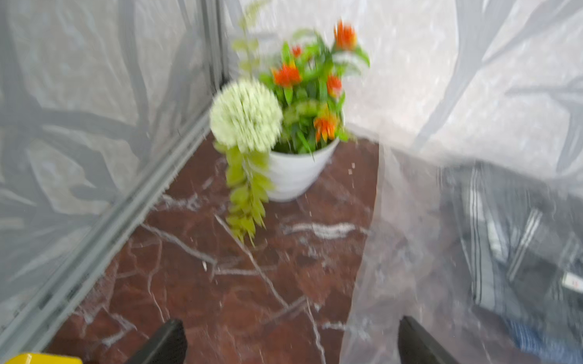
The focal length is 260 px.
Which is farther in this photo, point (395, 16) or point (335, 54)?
point (395, 16)

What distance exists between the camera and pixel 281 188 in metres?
0.324

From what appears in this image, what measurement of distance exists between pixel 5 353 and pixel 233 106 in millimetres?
341

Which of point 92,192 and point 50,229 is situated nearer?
point 50,229

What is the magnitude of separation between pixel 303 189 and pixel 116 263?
23.7 cm

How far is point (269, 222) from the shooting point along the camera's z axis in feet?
1.139

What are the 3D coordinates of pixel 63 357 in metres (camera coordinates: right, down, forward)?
(-0.198, 0.143, 0.226)

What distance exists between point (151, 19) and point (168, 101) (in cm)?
11.2

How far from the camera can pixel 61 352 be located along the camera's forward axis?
0.247 m

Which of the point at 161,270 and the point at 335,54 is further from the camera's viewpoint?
the point at 161,270

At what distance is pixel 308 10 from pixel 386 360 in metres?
0.432

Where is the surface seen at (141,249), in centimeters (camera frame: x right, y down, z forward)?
(-17.5, 7.4, 30.6)

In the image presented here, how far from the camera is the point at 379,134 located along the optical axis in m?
0.465

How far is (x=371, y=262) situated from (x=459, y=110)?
0.266 m

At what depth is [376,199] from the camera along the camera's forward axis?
391mm

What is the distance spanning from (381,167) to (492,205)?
0.158 m

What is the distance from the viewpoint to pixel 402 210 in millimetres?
388

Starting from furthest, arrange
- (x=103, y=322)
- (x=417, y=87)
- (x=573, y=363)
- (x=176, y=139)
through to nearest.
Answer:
(x=176, y=139) > (x=417, y=87) > (x=573, y=363) > (x=103, y=322)

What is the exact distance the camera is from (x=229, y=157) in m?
0.238

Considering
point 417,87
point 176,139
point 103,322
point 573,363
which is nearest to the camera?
point 103,322

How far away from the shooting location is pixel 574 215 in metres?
0.365

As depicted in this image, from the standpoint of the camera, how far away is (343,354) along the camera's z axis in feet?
0.916

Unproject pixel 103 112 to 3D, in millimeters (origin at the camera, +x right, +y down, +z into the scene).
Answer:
(-227, -78, 316)
